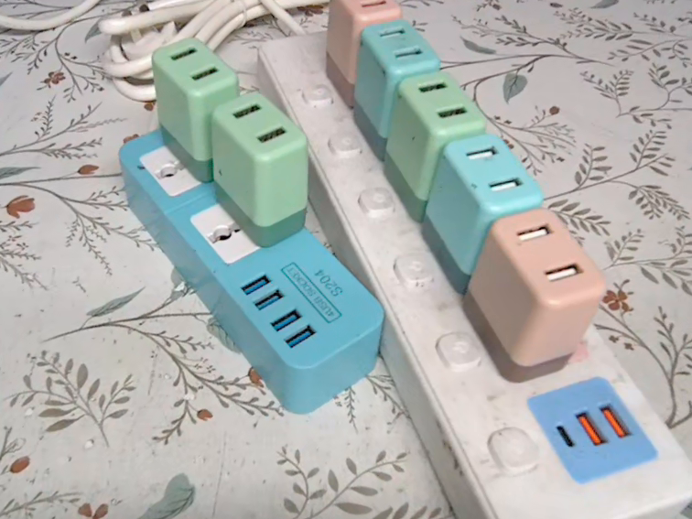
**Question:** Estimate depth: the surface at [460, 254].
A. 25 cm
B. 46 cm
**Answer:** A

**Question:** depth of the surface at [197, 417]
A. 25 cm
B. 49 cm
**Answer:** A

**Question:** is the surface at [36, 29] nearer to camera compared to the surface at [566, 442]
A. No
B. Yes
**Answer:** A

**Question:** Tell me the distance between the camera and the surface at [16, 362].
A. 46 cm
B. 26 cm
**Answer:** B

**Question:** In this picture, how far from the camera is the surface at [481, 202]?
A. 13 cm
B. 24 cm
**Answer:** B

